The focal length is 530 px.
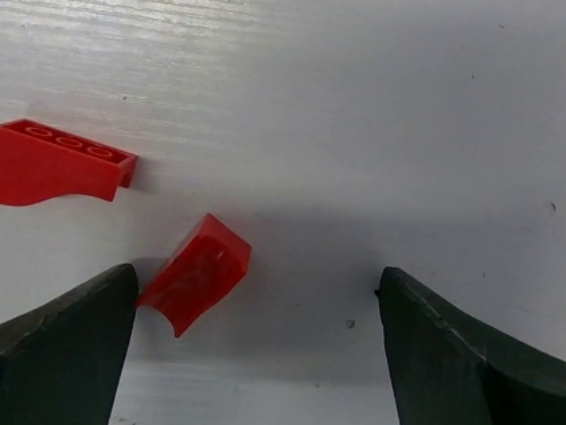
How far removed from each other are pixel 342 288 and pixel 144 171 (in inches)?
2.48

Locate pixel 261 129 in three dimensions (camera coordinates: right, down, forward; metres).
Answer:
(-0.006, -0.021, 0.137)

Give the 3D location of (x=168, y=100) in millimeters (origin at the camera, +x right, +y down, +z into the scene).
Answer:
(-29, -29, 134)

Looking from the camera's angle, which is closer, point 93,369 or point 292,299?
point 93,369

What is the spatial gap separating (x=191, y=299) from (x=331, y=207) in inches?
1.75

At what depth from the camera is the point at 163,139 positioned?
0.137 metres

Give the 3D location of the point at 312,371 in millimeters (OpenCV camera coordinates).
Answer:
(9, 47, 157)

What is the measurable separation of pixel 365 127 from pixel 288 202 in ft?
0.092

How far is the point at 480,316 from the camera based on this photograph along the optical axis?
15.2 centimetres

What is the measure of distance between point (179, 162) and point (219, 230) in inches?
0.82

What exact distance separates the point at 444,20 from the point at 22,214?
0.398 feet

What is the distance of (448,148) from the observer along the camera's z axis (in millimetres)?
138

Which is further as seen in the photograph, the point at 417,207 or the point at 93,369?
the point at 417,207

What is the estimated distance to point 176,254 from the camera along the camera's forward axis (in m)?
0.140

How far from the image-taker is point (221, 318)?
0.499 ft

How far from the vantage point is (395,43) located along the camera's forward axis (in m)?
0.131

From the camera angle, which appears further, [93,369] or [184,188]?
[184,188]

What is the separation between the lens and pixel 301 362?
0.512 ft

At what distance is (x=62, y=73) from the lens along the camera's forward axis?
0.132m

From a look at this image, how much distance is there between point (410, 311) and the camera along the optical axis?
0.119 meters

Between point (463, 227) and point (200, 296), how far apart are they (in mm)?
73
